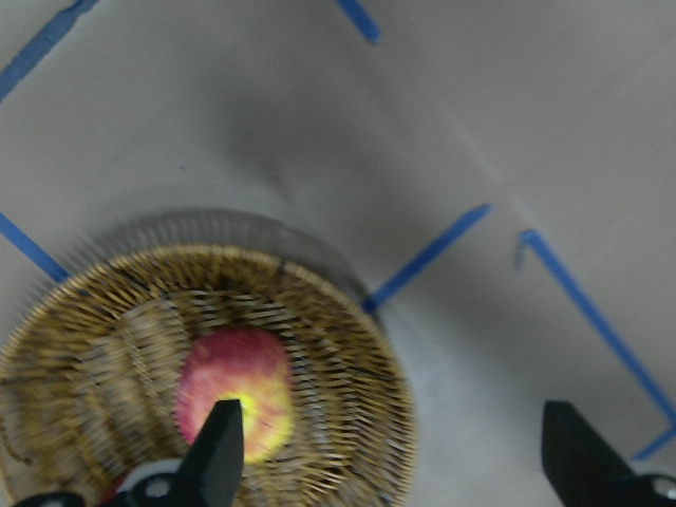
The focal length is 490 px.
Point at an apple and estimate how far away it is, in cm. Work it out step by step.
Position in the image: (233, 363)
Edge pixels: (177, 395), (290, 395)
Size in pixels = 290 - 177 = 113 px
Real size: about 6.4 cm
Depth = focal length * real size / size in pixels = 490 * 6.4 / 113 = 27.8 cm
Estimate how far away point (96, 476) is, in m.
0.322
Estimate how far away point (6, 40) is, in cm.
26.4
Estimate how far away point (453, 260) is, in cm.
33.7
